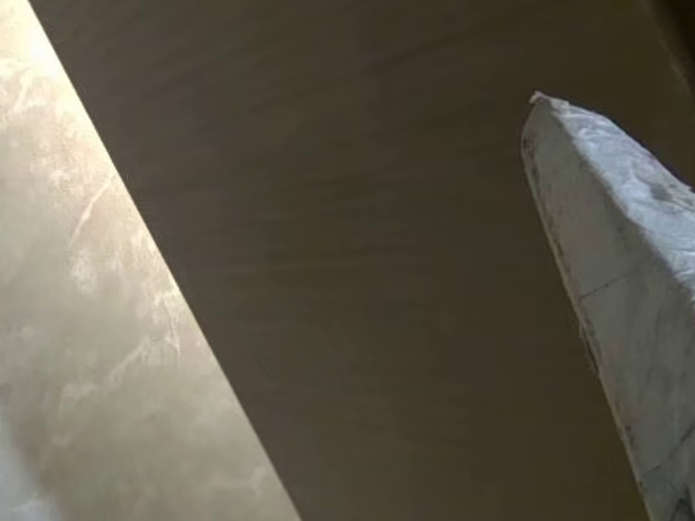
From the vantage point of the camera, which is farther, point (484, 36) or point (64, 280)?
point (64, 280)

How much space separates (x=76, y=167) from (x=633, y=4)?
1.527 feet

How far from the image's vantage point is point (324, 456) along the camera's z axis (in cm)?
38.4

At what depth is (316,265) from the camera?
0.31 meters

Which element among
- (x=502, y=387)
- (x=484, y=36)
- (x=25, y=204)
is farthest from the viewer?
(x=25, y=204)

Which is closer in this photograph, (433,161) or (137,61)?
(433,161)

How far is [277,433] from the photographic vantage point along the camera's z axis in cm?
40.8

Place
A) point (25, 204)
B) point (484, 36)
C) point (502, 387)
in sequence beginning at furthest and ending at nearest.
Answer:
1. point (25, 204)
2. point (502, 387)
3. point (484, 36)

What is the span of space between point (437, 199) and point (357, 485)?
0.17m

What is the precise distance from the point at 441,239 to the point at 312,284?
0.07m

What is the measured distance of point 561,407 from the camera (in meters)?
0.26

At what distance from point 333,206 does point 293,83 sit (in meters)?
0.04

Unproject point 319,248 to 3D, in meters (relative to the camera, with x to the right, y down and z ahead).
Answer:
(-0.011, -0.004, 0.306)

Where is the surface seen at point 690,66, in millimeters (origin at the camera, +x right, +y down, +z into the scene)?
(64, -38, 187)

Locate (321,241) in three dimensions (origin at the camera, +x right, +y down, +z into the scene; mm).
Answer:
(-9, -6, 302)

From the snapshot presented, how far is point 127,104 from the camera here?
1.150ft

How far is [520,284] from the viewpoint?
0.815 ft

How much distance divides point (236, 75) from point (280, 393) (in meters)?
0.15

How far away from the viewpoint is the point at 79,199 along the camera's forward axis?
58.4cm

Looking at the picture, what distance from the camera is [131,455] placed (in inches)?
23.60

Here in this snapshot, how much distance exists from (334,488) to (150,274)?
0.895 ft

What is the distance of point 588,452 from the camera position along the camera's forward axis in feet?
0.87

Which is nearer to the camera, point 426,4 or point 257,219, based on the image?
point 426,4
